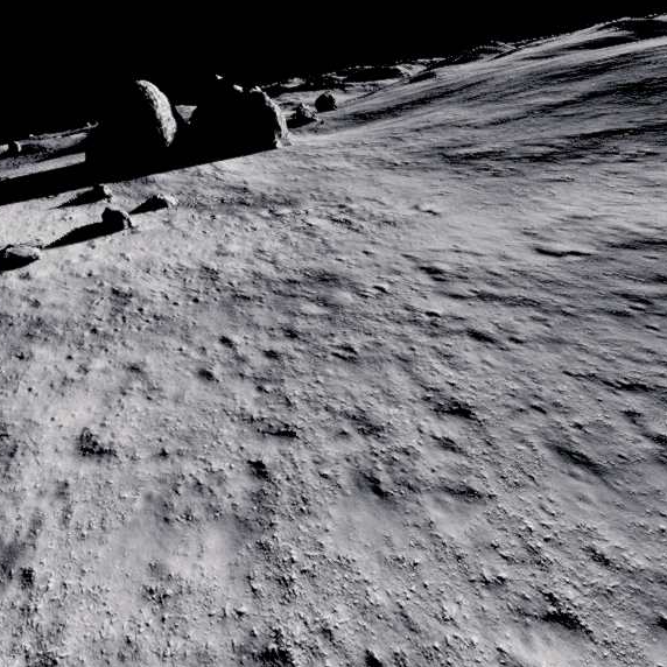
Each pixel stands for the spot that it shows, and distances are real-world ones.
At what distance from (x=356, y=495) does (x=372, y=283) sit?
357 inches

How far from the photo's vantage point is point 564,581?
573cm

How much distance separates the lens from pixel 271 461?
816 cm

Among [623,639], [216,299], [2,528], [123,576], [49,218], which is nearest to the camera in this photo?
[623,639]

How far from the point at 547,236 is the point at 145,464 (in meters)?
17.2

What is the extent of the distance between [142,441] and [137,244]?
14647 mm

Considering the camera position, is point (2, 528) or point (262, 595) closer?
point (262, 595)

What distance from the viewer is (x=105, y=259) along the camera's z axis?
18426mm

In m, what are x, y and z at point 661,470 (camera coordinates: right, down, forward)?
(6.18, 2.58, 6.96)

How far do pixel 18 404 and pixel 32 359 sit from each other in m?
2.20

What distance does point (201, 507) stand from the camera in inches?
291

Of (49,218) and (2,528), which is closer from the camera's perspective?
(2,528)

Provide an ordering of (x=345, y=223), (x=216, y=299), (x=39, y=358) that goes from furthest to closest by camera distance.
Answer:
(x=345, y=223)
(x=216, y=299)
(x=39, y=358)

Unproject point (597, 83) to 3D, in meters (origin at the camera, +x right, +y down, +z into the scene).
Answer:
(28.69, -27.14, 40.22)

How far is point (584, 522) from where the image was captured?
6.40 metres

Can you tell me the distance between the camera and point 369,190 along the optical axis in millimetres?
26149

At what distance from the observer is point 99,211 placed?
2455cm

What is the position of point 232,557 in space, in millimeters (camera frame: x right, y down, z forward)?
(-1762, 3932, 6553)

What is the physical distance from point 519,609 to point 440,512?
1744 mm

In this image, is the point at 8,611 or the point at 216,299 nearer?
the point at 8,611

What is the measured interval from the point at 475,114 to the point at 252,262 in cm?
3934

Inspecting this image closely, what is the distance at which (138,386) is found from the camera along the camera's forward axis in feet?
34.7

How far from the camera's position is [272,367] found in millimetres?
10901
